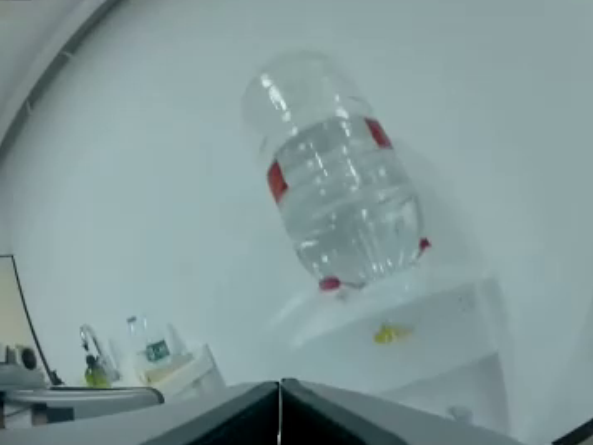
Planning a pinch grasp on the bottle: how wide is it? (Unit: cm)

Roughly 22.0 centimetres.

Depth to the bottle, please. (Unit: cm)

35.7 centimetres from the camera.

